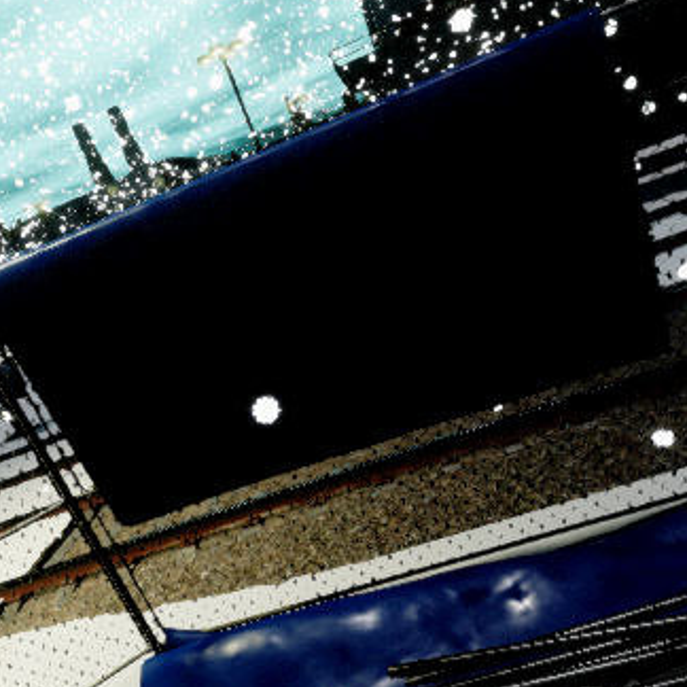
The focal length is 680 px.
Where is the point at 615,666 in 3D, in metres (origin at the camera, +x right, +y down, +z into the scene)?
(1.38, 1.65, 3.27)

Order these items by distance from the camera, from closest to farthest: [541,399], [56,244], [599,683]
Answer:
[599,683] < [56,244] < [541,399]

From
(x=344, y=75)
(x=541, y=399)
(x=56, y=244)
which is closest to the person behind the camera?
(x=56, y=244)

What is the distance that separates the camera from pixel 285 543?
610cm

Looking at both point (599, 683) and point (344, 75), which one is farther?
point (344, 75)

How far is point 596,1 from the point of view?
41961 mm

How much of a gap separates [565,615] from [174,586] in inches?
149

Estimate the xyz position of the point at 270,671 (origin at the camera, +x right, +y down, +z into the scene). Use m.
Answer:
(-0.47, 2.10, 4.08)

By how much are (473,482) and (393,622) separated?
6.48 ft

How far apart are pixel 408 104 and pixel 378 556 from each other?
3418mm

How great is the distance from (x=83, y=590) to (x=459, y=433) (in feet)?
13.7

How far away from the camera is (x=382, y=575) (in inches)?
204

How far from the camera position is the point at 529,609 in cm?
405

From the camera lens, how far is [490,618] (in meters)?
4.07

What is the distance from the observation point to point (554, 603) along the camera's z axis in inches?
158

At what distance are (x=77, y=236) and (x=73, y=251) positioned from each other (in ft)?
0.31

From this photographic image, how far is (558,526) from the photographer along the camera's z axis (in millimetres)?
4960

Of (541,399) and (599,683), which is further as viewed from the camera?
(541,399)

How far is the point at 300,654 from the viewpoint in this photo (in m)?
4.10

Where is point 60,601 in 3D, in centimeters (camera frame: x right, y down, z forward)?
(-296, 271, 674)

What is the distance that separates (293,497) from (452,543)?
195cm

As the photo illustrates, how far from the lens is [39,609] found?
6.77m
